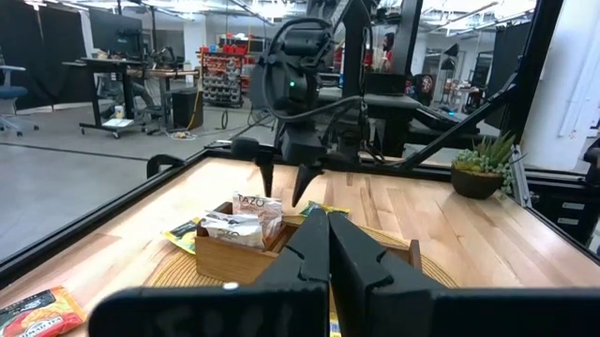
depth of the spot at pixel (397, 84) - 1.34 meters
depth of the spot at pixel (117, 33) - 3.51 meters
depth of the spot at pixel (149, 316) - 0.04 meters
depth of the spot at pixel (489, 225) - 0.59 meters
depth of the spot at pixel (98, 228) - 0.48 meters
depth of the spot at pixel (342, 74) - 0.70 meters
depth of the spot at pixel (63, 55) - 3.90 meters
